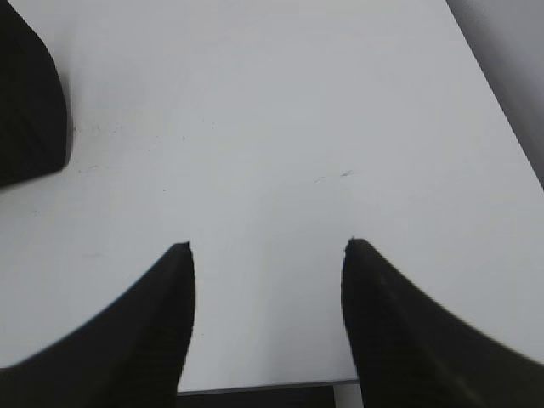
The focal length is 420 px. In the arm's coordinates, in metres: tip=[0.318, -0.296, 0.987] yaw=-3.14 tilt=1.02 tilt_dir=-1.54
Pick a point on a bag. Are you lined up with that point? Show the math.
Bag: pixel (30, 111)
Going straight down, the gripper lands at: (280, 387)
Error right in the image: about -0.206 m
Error up in the image: about 0.210 m
Image right, in the arm's axes = (cos(yaw), sin(yaw)) = (cos(-3.14), sin(-3.14)) = (-1.000, -0.002)
Image up, in the arm's axes = (-sin(yaw), cos(yaw)) = (0.002, -1.000)
Move = error right * image right + error up * image up = -0.206 * (-1.000, -0.002) + 0.210 * (0.002, -1.000) = (0.206, -0.210) m
Goal = tip + move = (0.318, -0.296) + (0.206, -0.210) = (0.524, -0.506) m
Distance to move = sqrt(0.206^2 + (-0.210)^2) = 0.294 m
Lined up (within 0.02 m)? 0.294 >= 0.02, so no
